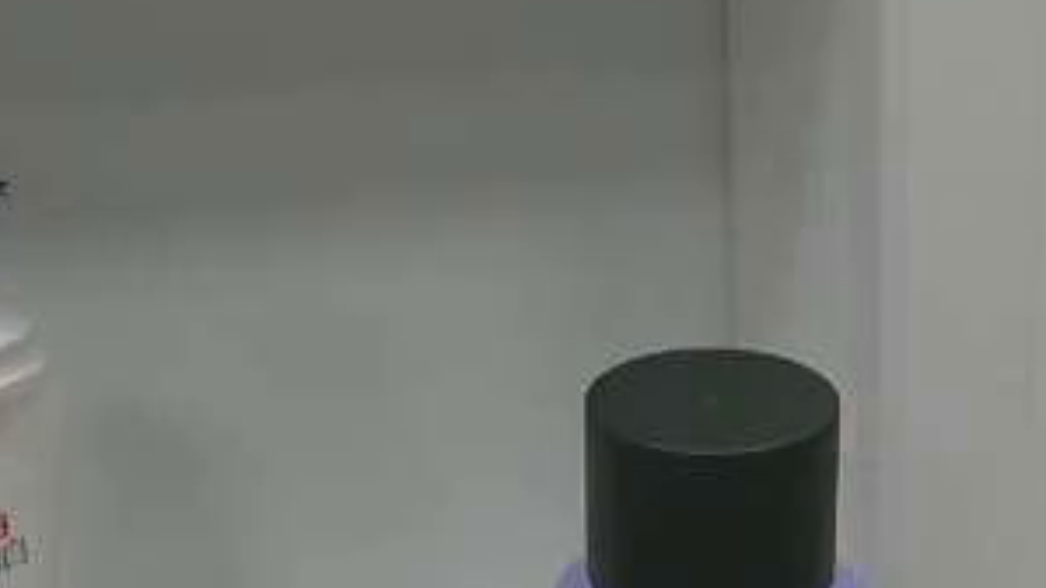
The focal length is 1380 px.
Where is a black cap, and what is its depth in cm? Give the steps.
Position in the image: (708, 439)
Edge pixels: (589, 491), (834, 491)
Size in the image = 834 − 589 = 245 px
Actual size ≈ 3.1 cm
Distance from the camera = focal length × actual size ÷ size in the image = 1380 × 3.1 ÷ 245 = 17.5 cm
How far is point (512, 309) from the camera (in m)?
0.35
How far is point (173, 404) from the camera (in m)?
0.34
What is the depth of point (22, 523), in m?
0.24
